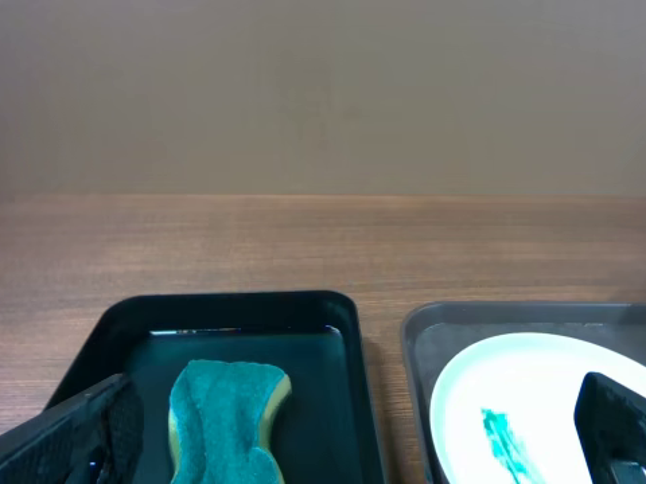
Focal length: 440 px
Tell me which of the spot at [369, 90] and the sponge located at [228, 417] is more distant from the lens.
the spot at [369, 90]
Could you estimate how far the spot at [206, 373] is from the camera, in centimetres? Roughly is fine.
28 cm
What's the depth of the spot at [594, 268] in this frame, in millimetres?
449 mm
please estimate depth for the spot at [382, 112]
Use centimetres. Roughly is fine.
55 cm
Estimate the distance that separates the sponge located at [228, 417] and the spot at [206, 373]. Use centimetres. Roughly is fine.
4 cm
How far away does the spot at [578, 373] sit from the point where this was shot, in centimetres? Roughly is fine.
31 cm
